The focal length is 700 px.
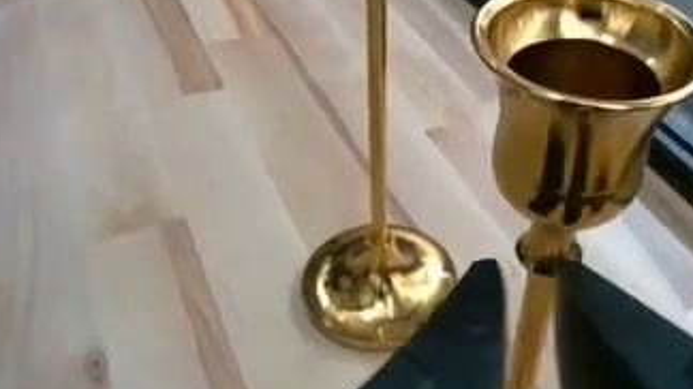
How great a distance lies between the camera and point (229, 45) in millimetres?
460

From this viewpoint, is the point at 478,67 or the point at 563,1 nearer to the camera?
the point at 563,1

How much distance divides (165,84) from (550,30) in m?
0.356

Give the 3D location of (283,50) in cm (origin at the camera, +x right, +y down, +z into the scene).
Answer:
(-3.8, -9.2, 45.7)

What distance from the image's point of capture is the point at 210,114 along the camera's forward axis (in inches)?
16.07

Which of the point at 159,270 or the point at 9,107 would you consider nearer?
the point at 159,270

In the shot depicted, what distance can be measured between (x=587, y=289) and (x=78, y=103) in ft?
1.248

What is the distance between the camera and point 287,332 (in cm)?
29.5

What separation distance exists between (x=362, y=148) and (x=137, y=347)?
0.151 metres

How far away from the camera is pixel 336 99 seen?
41.5cm

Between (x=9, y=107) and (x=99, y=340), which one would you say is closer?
(x=99, y=340)

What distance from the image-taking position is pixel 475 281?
94 millimetres

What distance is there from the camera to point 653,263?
308 mm

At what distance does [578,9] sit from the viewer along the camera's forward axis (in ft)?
0.341

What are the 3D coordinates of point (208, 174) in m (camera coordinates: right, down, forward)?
(-0.067, -0.010, 0.369)

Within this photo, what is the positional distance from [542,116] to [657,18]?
0.096ft

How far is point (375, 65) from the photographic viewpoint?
230mm
